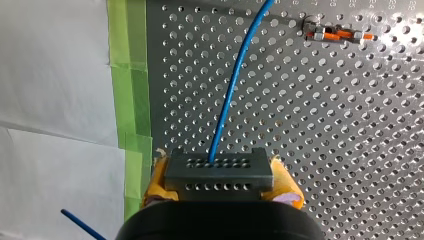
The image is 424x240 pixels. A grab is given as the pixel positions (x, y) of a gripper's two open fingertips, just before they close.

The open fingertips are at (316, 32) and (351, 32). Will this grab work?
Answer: No

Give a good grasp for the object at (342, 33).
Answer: [[326, 53], [336, 10]]

